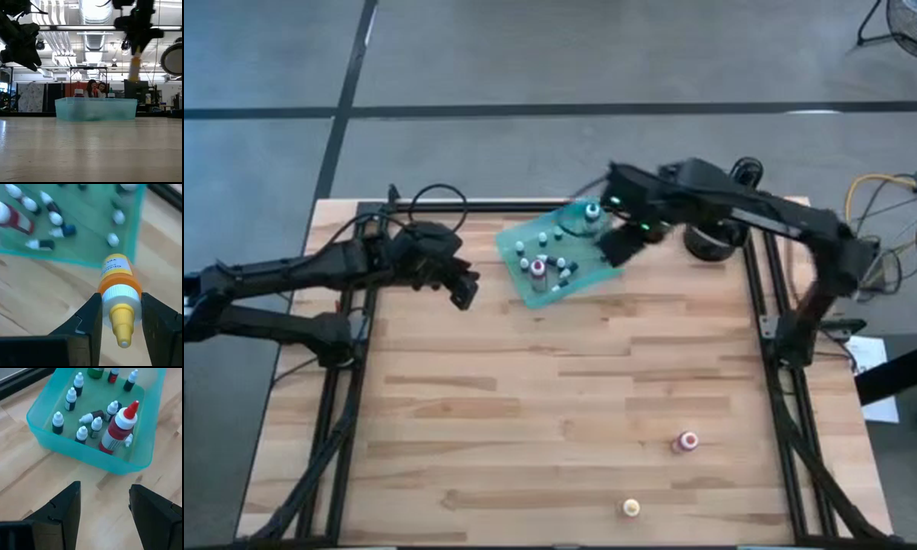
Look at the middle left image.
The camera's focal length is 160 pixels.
Please give distance of pixel 172,213 from the orange bottle @ 119,272.
A: 260 mm B: 125 mm
A
Next, the distance between pixel 137,228 and pixel 111,297.
A: 250 mm B: 58 mm C: 120 mm D: 28 mm
A
Where along the depth axis is pixel 55,349, counting from the camera?
A: 67 mm B: 125 mm C: 232 mm D: 36 mm
D
